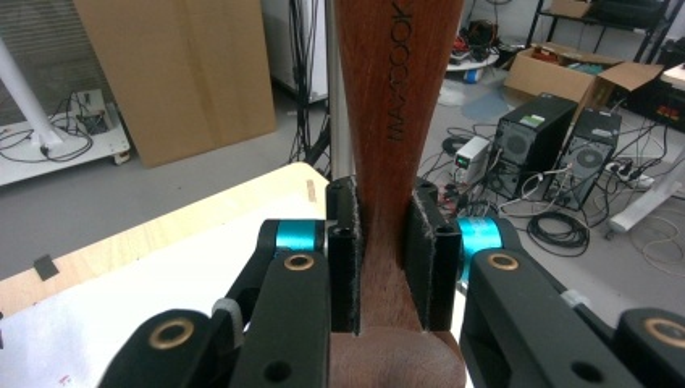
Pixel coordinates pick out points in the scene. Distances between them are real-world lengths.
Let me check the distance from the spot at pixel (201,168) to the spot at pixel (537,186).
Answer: 1.6 m
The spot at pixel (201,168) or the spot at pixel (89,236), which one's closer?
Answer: The spot at pixel (89,236)
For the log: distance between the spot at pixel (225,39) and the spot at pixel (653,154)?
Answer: 2.2 m
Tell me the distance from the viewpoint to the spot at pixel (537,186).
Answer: 1.5 m
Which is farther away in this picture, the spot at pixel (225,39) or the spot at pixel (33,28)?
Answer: The spot at pixel (33,28)
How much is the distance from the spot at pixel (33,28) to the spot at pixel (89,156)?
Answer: 0.9 m
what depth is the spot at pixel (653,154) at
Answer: 1.7 m
